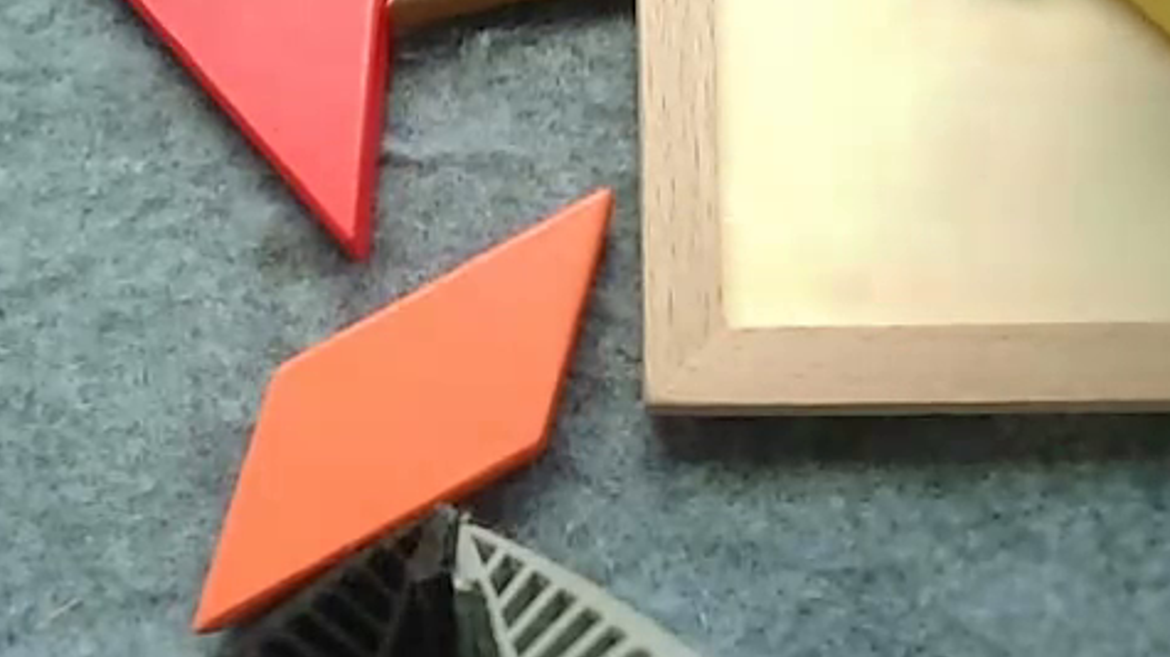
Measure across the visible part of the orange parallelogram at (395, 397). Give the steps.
Physical span ~ 2.6 cm
Opposite edges: (355, 324), (453, 501)
Span in the image = sqrt((453 - 355)**2 + (501 - 324)**2) = 202 px
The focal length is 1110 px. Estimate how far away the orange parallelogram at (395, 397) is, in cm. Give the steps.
Distance = focal length * physical span / span in the image = 1110 * 2.6 / 202 = 14.3 cm
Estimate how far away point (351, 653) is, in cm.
10.4
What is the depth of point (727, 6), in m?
0.152
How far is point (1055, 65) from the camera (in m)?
0.146
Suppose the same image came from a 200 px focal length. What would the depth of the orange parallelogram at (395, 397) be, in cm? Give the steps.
Distance = focal length * physical span / span in the image = 200 * 2.6 / 202 = 2.6 cm
